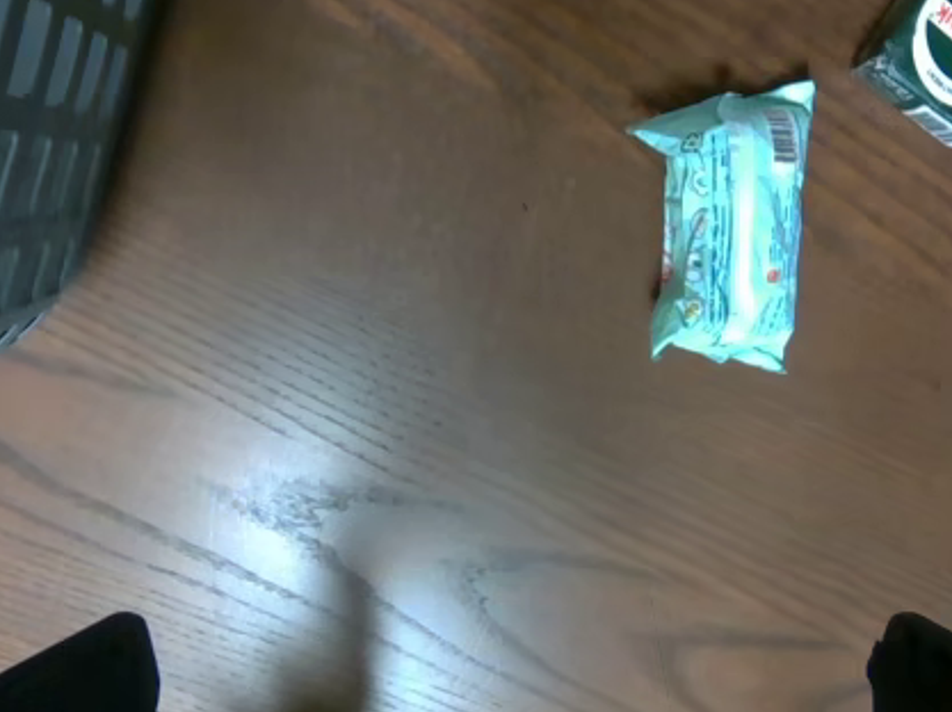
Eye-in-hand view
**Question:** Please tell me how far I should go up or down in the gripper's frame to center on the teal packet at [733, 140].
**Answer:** Up: 3.4 centimeters

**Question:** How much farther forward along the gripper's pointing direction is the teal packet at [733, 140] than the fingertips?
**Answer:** About 24.5 centimeters

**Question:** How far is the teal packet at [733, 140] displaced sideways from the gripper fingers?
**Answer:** Right: 9.2 centimeters

